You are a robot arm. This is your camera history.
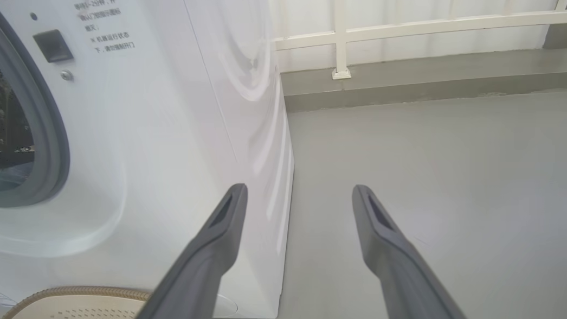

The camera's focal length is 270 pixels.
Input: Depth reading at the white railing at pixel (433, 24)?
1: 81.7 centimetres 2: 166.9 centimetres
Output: 1: 81.7 centimetres
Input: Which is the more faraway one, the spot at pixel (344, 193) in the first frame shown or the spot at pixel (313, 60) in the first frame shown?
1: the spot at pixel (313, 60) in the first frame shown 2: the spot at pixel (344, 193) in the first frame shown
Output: 1: the spot at pixel (313, 60) in the first frame shown
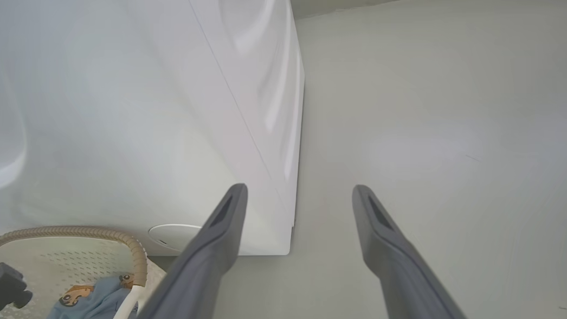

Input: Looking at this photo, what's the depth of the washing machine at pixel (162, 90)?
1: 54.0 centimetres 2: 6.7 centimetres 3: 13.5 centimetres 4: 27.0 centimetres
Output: 3: 13.5 centimetres
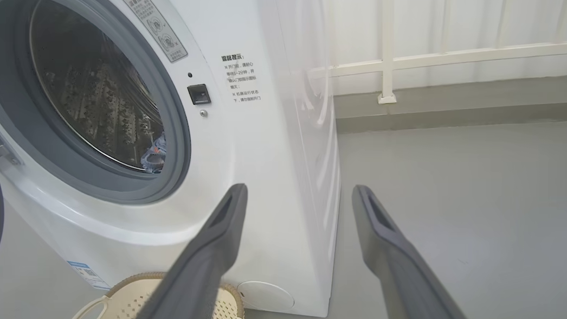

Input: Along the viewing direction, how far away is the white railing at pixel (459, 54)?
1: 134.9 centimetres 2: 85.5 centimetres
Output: 2: 85.5 centimetres
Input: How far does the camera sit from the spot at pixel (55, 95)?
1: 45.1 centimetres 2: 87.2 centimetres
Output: 1: 45.1 centimetres
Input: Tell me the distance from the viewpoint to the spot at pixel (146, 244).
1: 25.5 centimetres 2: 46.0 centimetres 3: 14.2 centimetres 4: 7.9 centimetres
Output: 2: 46.0 centimetres
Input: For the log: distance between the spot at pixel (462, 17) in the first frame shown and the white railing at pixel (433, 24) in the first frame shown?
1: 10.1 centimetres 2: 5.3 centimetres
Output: 1: 10.1 centimetres
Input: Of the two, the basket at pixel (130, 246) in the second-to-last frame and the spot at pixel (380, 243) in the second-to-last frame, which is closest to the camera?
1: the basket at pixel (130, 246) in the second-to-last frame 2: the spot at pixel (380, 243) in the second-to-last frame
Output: 2: the spot at pixel (380, 243) in the second-to-last frame
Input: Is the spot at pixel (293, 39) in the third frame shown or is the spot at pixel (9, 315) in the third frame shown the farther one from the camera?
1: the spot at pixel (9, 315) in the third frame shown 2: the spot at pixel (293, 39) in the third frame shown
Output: 1: the spot at pixel (9, 315) in the third frame shown
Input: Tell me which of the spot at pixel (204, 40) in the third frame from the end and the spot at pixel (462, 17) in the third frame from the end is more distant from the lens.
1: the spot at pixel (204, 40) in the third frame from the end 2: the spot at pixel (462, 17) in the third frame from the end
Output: 2: the spot at pixel (462, 17) in the third frame from the end
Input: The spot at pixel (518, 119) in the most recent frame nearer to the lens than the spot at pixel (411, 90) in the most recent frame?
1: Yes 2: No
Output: 1: Yes
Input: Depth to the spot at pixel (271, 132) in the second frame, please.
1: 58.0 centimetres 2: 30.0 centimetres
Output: 2: 30.0 centimetres
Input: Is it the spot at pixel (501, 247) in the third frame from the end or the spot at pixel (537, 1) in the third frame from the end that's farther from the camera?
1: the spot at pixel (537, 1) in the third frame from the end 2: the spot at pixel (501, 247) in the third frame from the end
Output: 1: the spot at pixel (537, 1) in the third frame from the end
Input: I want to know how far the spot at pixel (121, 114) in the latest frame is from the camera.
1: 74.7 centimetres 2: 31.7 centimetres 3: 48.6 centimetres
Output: 3: 48.6 centimetres
